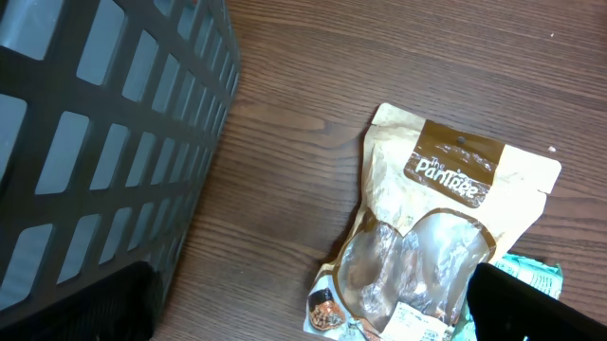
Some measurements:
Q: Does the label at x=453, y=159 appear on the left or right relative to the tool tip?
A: right
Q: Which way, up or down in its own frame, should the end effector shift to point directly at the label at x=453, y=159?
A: down
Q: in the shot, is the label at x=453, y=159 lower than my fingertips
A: no
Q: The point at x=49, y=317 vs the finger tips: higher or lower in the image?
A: lower
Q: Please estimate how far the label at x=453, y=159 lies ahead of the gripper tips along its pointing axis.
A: approx. 17.0 cm
